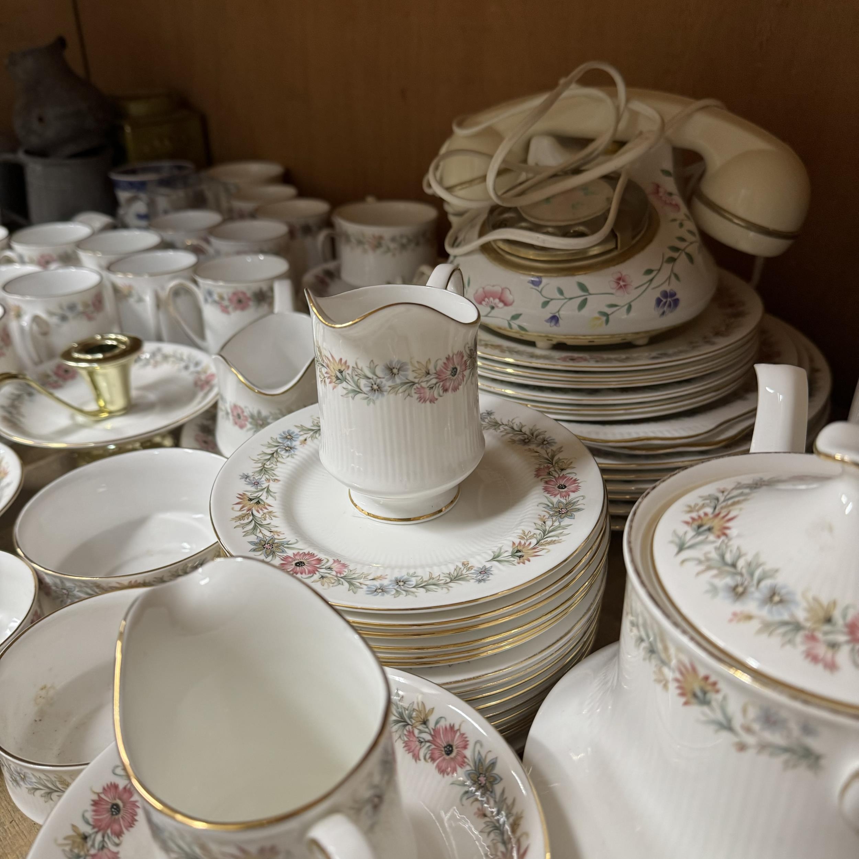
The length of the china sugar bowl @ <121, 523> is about 0.110 meters.
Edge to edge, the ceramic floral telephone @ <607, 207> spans 0.191 meters.
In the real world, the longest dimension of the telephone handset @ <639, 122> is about 0.195 meters.
